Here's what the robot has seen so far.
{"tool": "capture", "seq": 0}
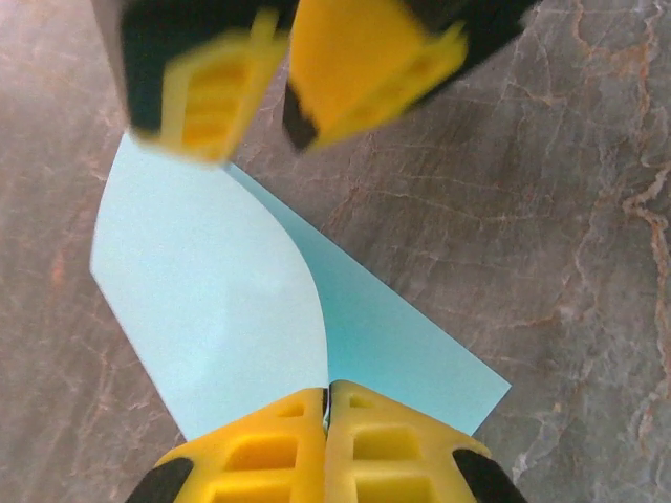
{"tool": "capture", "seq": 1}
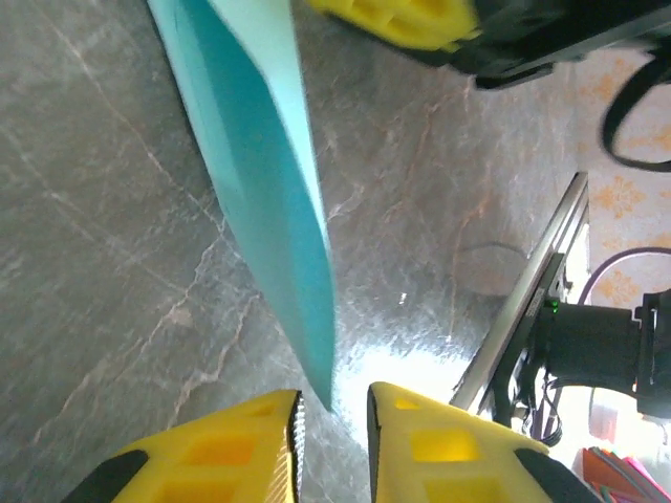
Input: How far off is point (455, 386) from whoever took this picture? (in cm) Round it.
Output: From the viewpoint of this photo, point (455, 386) is 22 centimeters away.
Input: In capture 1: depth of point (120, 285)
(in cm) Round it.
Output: The distance between the lens and point (120, 285) is 8 centimeters.
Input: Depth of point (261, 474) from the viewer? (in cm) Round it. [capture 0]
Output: Seen from the camera, point (261, 474) lies at a depth of 6 centimeters.
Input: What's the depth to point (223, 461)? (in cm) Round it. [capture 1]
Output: The distance from the camera to point (223, 461) comes out to 7 centimeters.
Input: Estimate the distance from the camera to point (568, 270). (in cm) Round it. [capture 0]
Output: The depth at point (568, 270) is 12 centimeters.
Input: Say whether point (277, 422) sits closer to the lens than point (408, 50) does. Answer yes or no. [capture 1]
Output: Yes.
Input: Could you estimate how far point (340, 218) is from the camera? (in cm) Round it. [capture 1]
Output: From where the picture was taken, point (340, 218) is about 13 centimeters away.
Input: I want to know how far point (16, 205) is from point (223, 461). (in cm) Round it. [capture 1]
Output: distance from point (16, 205) to point (223, 461) is roughly 6 centimeters
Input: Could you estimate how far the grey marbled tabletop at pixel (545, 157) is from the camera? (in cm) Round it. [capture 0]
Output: Along the camera's viewing axis, the grey marbled tabletop at pixel (545, 157) is 13 centimeters out.
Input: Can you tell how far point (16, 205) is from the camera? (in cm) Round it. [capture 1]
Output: The distance between the lens and point (16, 205) is 7 centimeters.
